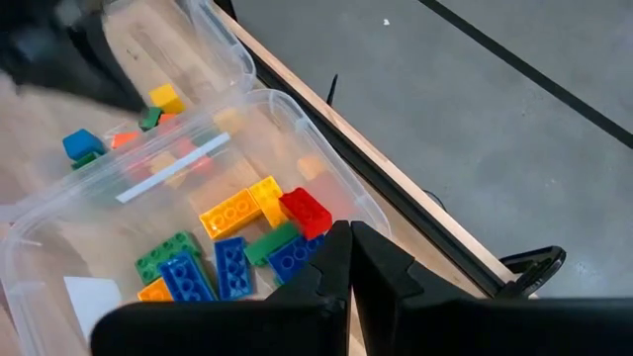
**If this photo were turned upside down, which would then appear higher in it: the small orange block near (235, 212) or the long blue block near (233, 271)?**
The long blue block.

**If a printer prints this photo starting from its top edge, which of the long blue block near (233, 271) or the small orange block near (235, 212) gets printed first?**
The small orange block.

